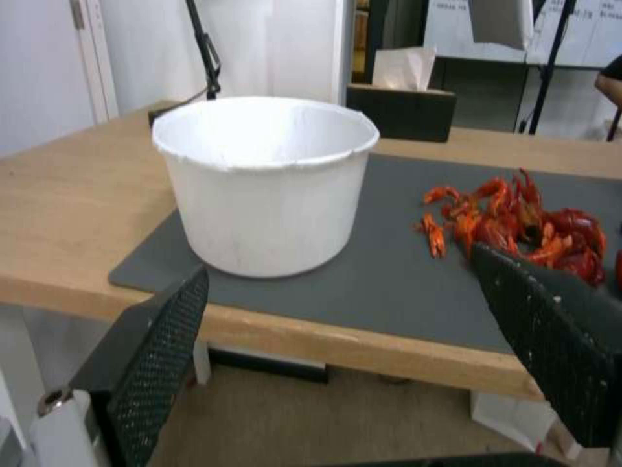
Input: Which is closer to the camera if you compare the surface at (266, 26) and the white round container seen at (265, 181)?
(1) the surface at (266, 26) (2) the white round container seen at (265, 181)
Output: 2
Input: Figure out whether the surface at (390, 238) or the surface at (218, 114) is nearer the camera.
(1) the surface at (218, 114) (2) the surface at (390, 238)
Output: 2
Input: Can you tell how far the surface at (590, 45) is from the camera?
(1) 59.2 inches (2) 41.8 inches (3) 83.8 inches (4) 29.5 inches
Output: 3
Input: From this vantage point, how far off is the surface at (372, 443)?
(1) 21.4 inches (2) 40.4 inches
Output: 2
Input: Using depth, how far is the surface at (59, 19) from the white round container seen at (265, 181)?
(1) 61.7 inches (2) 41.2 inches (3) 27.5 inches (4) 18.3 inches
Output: 3
